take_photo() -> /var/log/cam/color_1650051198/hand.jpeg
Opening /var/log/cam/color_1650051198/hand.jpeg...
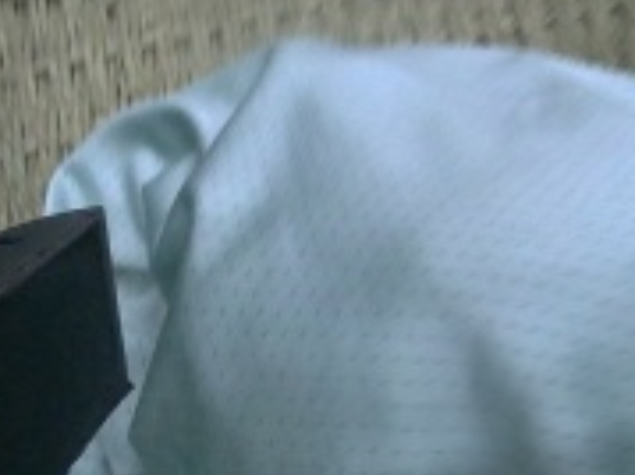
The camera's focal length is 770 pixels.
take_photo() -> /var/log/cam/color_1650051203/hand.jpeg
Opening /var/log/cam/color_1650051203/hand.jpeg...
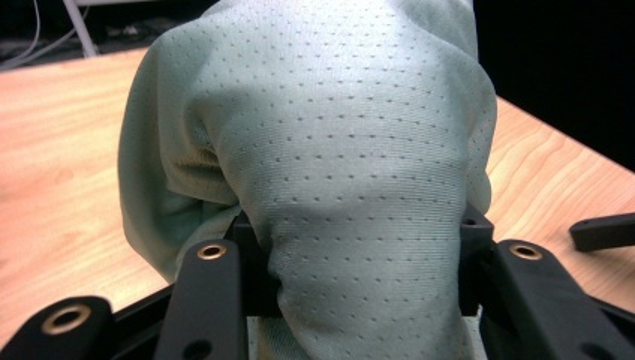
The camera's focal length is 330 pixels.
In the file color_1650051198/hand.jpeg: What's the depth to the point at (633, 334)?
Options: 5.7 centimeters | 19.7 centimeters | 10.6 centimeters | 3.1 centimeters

10.6 centimeters

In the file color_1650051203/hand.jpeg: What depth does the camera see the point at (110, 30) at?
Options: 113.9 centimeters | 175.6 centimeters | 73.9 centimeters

175.6 centimeters

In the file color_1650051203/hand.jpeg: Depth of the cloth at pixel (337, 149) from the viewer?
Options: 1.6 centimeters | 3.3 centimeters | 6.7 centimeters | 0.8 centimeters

6.7 centimeters

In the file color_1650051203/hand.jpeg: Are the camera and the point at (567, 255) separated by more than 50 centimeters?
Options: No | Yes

No

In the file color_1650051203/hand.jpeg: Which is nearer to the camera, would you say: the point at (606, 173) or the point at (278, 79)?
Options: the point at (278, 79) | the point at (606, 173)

the point at (278, 79)

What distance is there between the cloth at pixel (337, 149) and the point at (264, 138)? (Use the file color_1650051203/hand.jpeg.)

1.6 centimeters

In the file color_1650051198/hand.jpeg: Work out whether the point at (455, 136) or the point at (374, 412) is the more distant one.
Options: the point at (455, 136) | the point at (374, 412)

the point at (455, 136)

